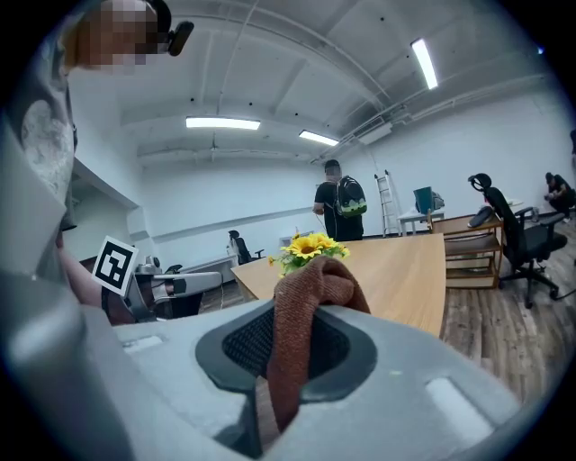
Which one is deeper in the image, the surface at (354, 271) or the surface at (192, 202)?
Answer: surface at (192, 202)
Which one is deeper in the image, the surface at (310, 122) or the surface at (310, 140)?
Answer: surface at (310, 140)
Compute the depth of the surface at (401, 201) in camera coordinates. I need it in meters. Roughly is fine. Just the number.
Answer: 3.0
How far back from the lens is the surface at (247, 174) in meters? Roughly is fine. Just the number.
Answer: 3.3
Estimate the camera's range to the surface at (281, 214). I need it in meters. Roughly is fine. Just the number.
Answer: 3.7
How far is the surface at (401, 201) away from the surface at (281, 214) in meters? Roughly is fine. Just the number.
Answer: 3.4
